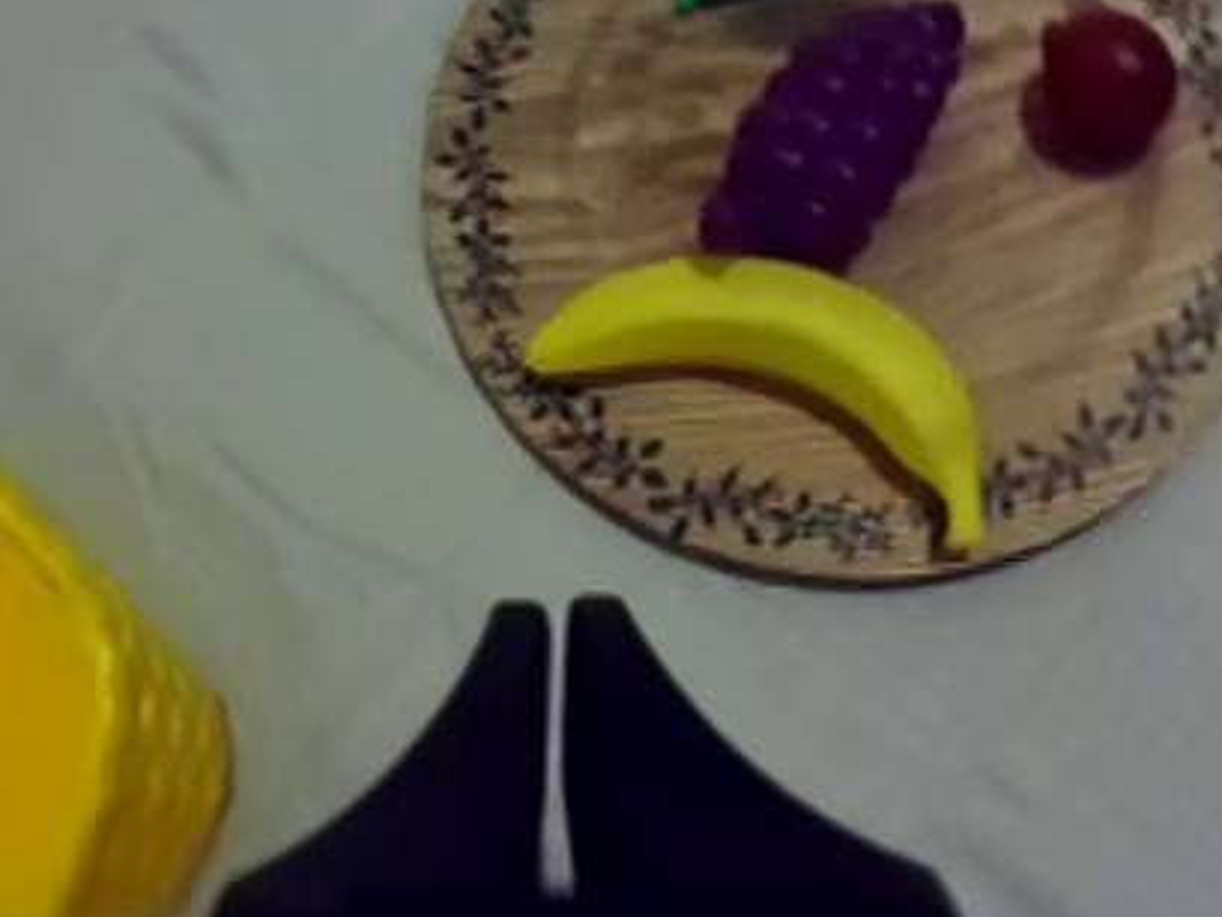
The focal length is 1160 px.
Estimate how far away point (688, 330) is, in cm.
37.0
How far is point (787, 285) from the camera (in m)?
0.362
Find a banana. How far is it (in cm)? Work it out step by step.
Pixel: (703, 312)
Endpoints: (593, 284), (978, 449)
Size in the image = sqrt((978 - 593)^2 + (449 - 284)^2) = 419 px
Real size: about 13.5 cm
Distance from the camera = focal length * real size / size in the image = 1160 * 13.5 / 419 = 37.4 cm
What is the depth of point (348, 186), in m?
0.457
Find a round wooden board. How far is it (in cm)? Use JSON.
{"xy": [1086, 288], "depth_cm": 37.1}
